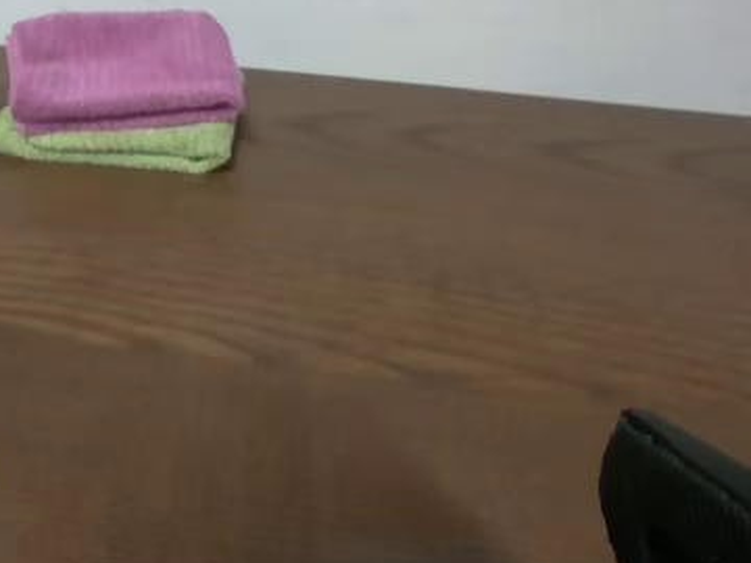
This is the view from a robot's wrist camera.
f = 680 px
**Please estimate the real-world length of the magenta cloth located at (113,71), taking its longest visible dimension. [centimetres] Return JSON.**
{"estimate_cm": 15.1}

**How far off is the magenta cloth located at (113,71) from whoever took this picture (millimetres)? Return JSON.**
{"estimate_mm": 465}

